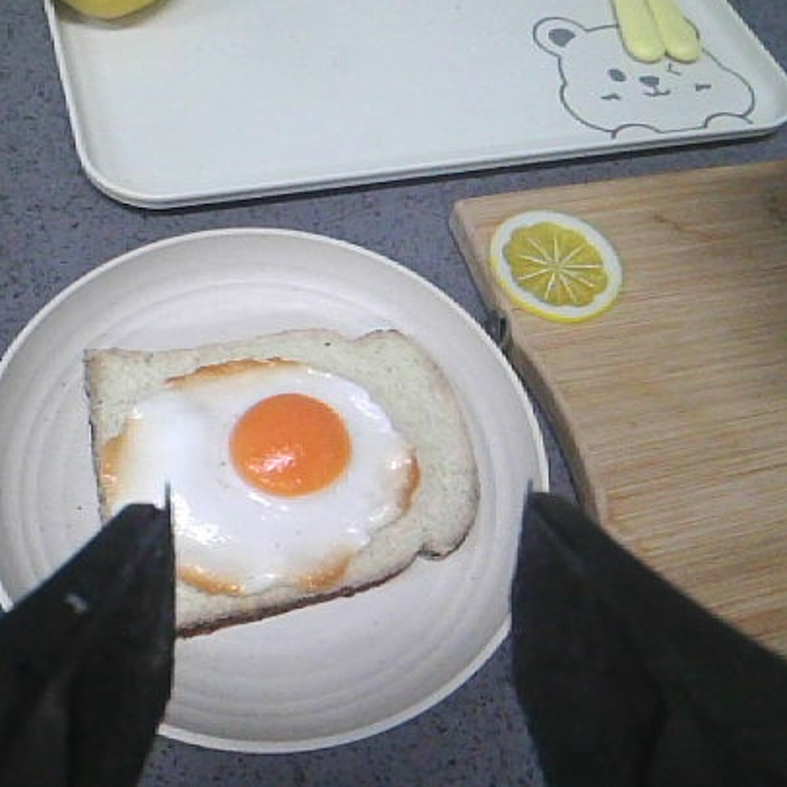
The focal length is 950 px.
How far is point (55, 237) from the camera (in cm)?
40.0
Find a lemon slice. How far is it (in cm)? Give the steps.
Position in the image: (553, 262)
Edge pixels: (491, 238), (618, 292)
Apparent size = sqrt((618 - 491)^2 + (292 - 238)^2) = 138 px
Real size ≈ 5.8 cm
Depth = focal length * real size / apparent size = 950 * 5.8 / 138 = 39.9 cm
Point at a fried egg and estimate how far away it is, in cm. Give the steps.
Position in the image: (282, 462)
Edge pixels: (168, 383), (349, 558)
Apparent size = sqrt((349 - 168)^2 + (558 - 383)^2) = 252 px
Real size ≈ 8.8 cm
Depth = focal length * real size / apparent size = 950 * 8.8 / 252 = 33.2 cm
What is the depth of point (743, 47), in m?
0.54
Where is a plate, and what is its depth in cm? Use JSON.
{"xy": [336, 671], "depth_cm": 31.0}
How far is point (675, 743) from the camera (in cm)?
7.7
